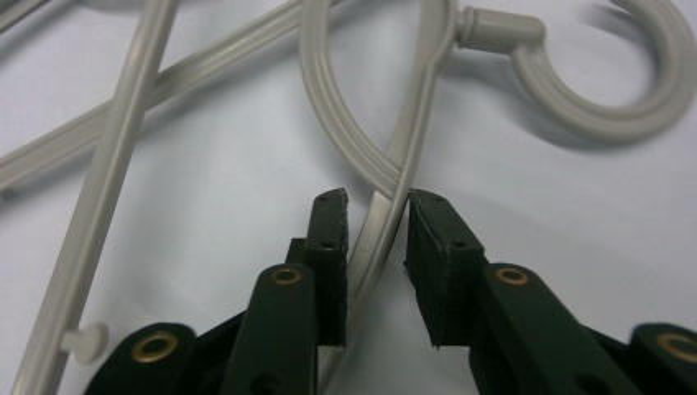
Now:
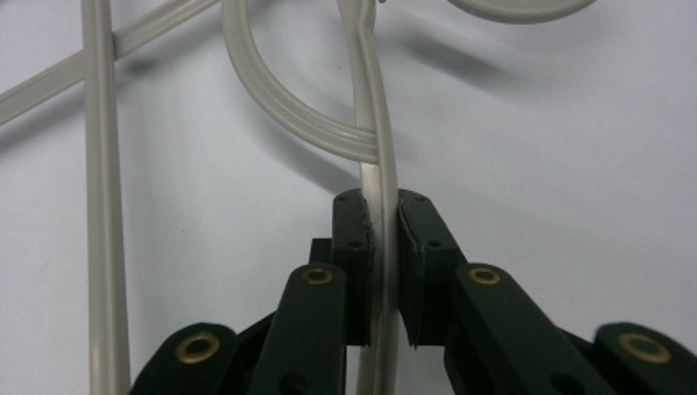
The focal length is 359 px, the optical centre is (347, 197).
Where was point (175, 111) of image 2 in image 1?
[251, 134]
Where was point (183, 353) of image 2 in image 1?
on the gripper
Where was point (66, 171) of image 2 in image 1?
[134, 200]
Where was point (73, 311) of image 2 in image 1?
hidden
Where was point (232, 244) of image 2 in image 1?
hidden
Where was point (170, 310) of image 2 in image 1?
hidden
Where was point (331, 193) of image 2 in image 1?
hidden
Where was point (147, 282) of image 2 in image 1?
hidden
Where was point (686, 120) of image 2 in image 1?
out of view
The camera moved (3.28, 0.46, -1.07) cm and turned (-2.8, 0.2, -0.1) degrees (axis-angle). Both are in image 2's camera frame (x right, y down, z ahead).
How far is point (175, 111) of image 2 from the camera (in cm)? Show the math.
Same point in image 1: (251, 134)
Lens distortion: small
With the camera's turn undone = (251, 134) rotated by (2.8, -0.2, 0.1) degrees = (249, 116)
Disparity in x = 249 - 175 = 74 px
Pixels from centre = 249 - 347 = -98 px
Depth = (focal length * move right - pixels from centre * move ahead) / disparity = (359 * 3.28 - (-98) * (-1.07)) / 74 = (1177.52 - 104.86) / 74 = 1072.66 / 74 = 14.5 cm
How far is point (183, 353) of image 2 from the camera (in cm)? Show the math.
Same point in image 1: it moves with the camera, so can't triangulate
Depth by eye: about 5.3 cm
